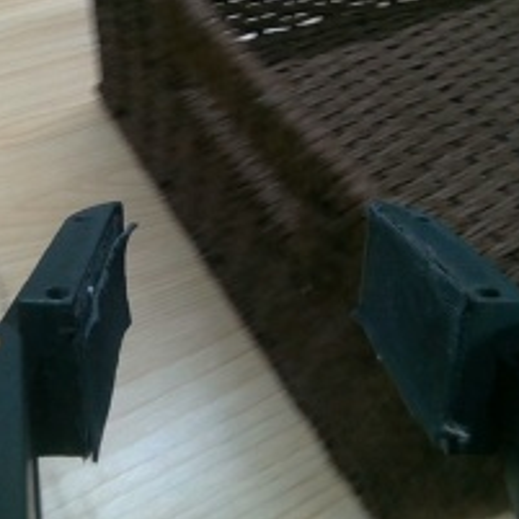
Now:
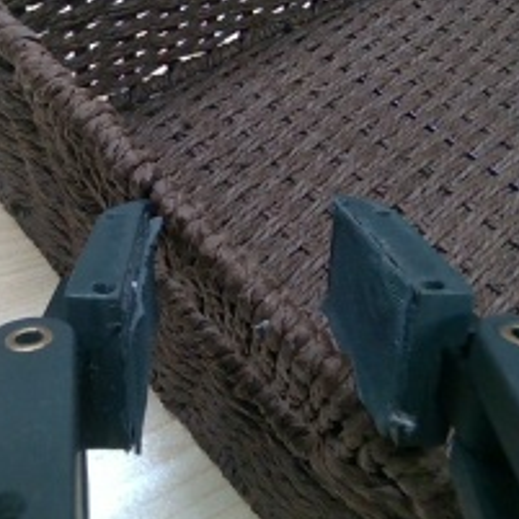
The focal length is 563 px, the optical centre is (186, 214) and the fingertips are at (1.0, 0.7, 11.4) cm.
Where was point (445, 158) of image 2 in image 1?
[478, 137]
